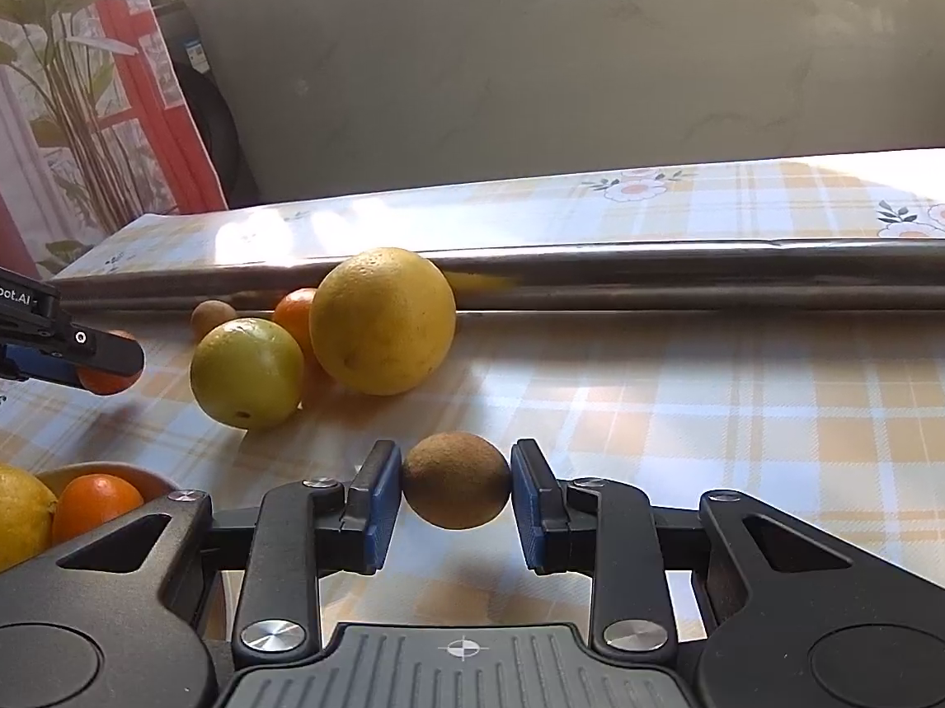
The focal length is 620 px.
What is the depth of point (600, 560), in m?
0.07
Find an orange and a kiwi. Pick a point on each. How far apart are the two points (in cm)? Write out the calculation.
Orange: pixel (92, 499), depth: about 17.3 cm
Kiwi: pixel (453, 474), depth: about 13.1 cm
Offset in the image plane: about 12.4 cm
Depth offset = 17.3 - 13.1 = 4.2 cm
Total distance = sqrt(offset in the image plane^2 + depth offset^2) = sqrt(12.4^2 + 4.2^2) = 13.1 cm
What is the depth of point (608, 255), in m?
0.24
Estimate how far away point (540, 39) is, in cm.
127.2
